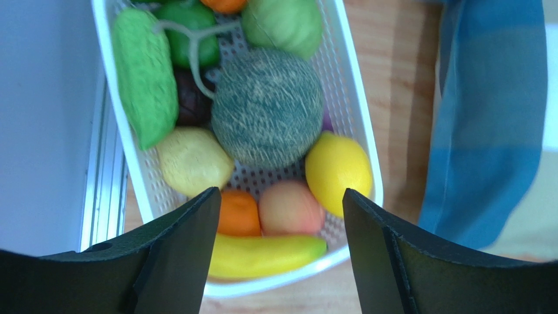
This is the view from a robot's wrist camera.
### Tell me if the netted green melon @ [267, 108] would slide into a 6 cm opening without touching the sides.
No

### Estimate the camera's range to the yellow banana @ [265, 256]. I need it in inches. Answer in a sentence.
The yellow banana @ [265, 256] has a depth from the camera of 10.0 in.

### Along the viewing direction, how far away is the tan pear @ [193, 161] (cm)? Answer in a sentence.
In camera coordinates, the tan pear @ [193, 161] has a depth of 27.0 cm.

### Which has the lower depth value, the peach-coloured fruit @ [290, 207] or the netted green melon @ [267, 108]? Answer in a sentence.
From the camera's viewpoint, the closer of the peach-coloured fruit @ [290, 207] and the netted green melon @ [267, 108] is the netted green melon.

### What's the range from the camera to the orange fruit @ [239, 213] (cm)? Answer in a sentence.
Measured from the camera, the orange fruit @ [239, 213] is 28.5 cm away.

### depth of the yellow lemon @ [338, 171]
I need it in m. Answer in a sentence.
Looking through the camera, the yellow lemon @ [338, 171] is about 0.274 m away.

